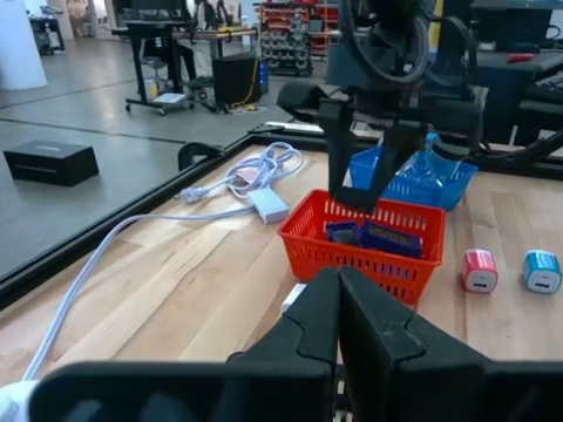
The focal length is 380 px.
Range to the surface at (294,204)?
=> 0.547 m
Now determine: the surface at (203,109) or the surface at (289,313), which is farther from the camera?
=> the surface at (203,109)
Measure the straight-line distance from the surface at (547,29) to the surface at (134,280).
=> 1.242 m
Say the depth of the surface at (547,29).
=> 1.024 m
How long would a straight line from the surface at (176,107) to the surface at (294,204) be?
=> 4.524 m
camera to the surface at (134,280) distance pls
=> 0.400 m
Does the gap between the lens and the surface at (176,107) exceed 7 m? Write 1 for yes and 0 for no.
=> 0
